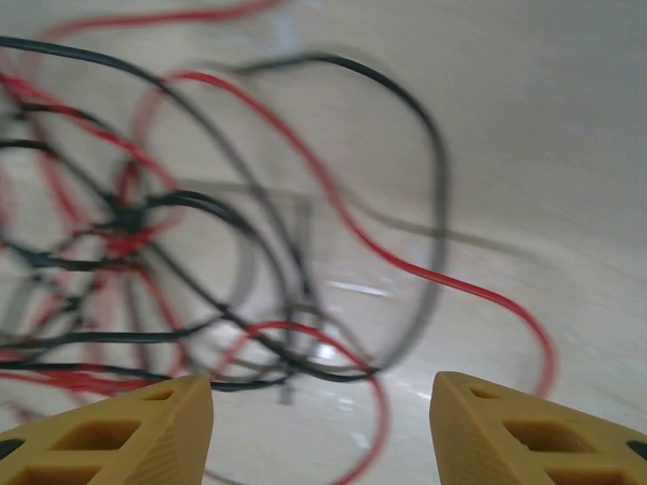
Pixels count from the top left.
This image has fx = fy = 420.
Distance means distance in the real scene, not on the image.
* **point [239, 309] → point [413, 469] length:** 10 cm
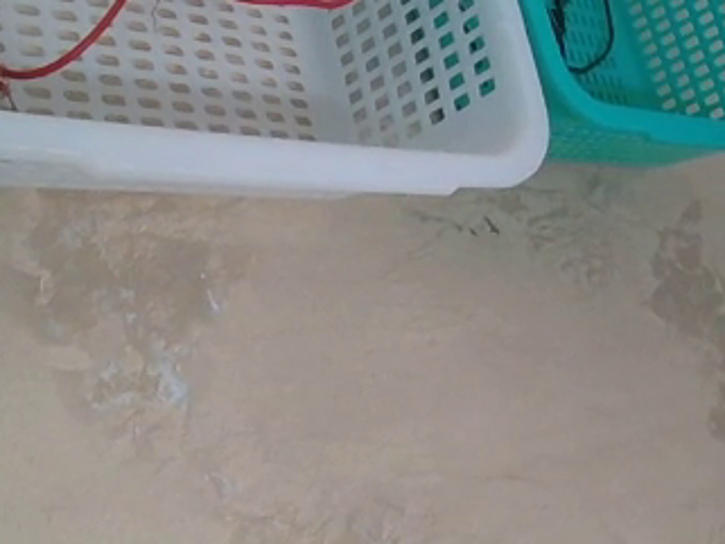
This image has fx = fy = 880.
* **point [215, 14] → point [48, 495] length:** 24 cm
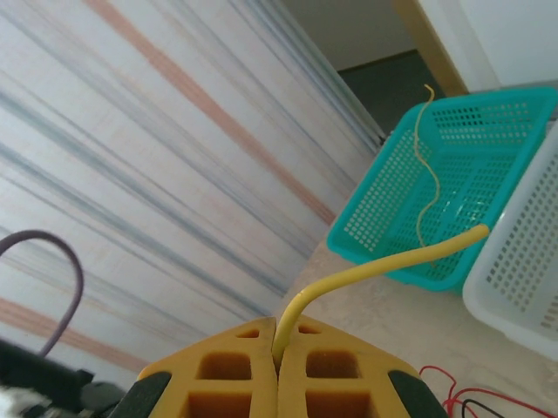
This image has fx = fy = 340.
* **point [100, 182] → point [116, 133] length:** 10 cm
